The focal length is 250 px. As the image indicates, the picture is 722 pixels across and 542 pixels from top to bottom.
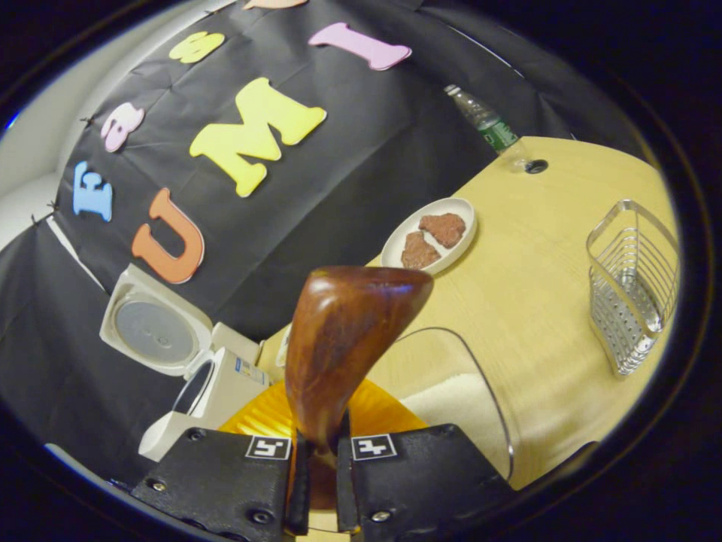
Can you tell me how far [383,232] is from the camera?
25.18 inches

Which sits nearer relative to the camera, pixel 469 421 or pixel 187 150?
pixel 469 421

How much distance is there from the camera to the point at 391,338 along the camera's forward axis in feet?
0.210

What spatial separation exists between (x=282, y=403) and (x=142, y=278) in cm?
39.0

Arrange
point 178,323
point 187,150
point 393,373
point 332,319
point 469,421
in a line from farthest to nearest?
1. point 187,150
2. point 178,323
3. point 393,373
4. point 469,421
5. point 332,319

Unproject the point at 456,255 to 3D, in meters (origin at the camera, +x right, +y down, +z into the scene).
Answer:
(0.152, -0.028, 0.360)

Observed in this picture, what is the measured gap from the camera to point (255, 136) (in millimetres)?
518

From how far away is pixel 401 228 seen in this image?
53.2cm

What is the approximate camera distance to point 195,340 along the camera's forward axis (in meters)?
0.373

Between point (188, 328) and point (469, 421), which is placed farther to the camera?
point (188, 328)

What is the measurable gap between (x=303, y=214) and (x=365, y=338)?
23.67 inches

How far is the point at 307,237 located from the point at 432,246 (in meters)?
0.348

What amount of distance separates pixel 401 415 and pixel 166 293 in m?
0.424

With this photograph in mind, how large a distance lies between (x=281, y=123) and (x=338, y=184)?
25.3 centimetres

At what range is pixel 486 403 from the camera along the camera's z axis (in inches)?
6.62

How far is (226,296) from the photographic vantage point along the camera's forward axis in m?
0.674

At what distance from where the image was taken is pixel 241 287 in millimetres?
670

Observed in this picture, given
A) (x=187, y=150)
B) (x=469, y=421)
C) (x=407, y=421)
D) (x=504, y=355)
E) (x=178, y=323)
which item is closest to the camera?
(x=407, y=421)

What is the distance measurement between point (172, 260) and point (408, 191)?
2.506 ft

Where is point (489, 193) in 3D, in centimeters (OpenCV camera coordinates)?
(27.5, -17.8, 42.6)

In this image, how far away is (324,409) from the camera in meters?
0.068

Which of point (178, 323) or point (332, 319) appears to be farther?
point (178, 323)

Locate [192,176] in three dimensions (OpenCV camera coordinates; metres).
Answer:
(-0.492, -0.335, 0.542)
